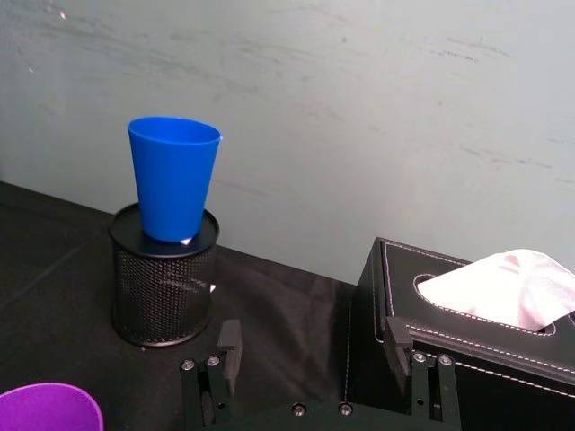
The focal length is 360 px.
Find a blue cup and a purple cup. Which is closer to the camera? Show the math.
Blue cup: at (174, 148), depth ~ 22.4 cm
Purple cup: at (42, 406), depth ~ 17.4 cm
Compare the depths: 17.4 < 22.4
Answer: purple cup
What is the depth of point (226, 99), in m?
0.627
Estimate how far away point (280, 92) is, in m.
0.599
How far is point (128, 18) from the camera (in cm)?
60.3
